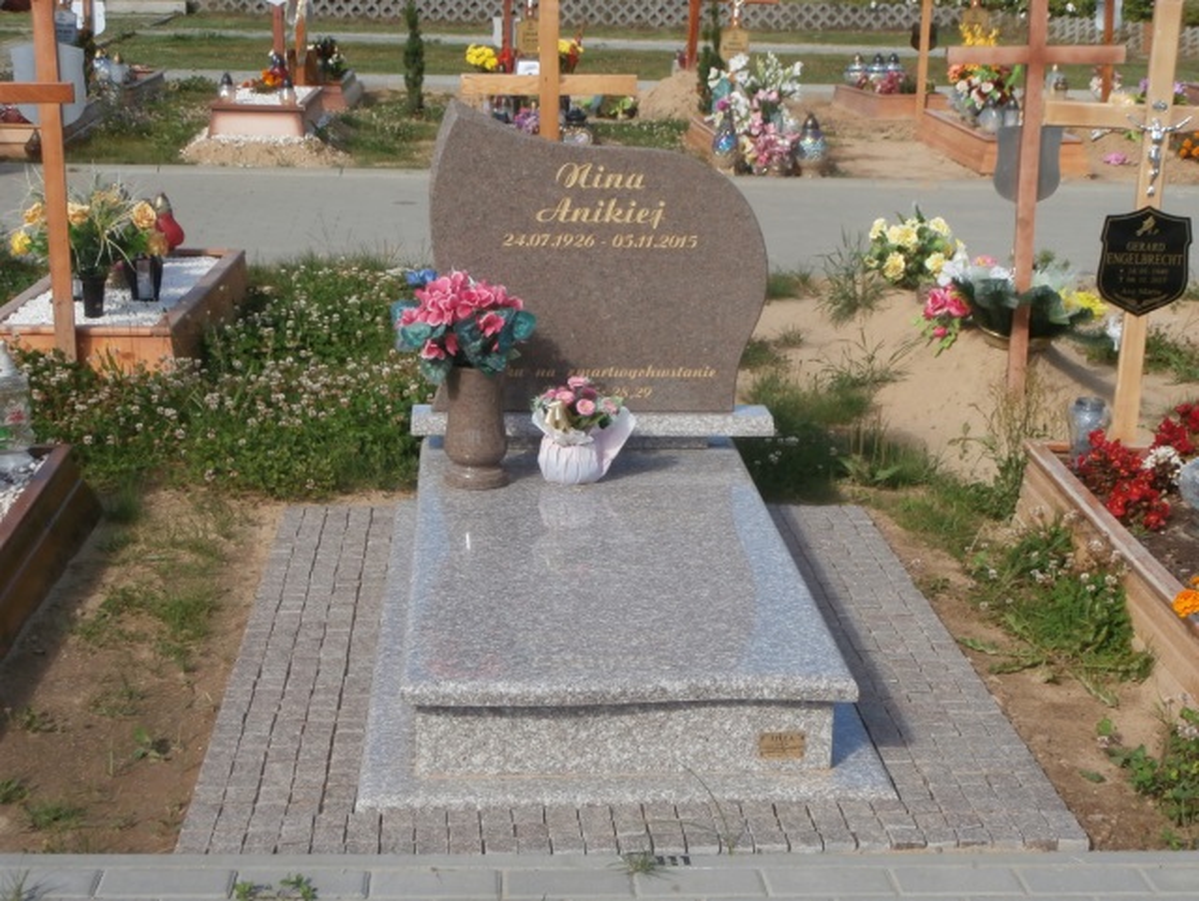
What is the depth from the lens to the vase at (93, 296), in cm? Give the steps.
Edge pixels: (92, 269), (97, 317)
Physical size across the line of sight ~ 16.0 cm
Size in the image = sqrt((97 - 92)**2 + (317 - 269)**2) = 48 px
Focal length ~ 1970 px
Depth = focal length * physical size / size in the image = 1970 * 16.0 / 48 = 656.7 cm
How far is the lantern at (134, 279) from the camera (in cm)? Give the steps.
Edge pixels: (141, 256), (141, 301)
Physical size across the line of sight ~ 15.4 cm
Size in the image = 301 - 256 = 45 px
Depth = focal length * physical size / size in the image = 1970 * 15.4 / 45 = 674.2 cm
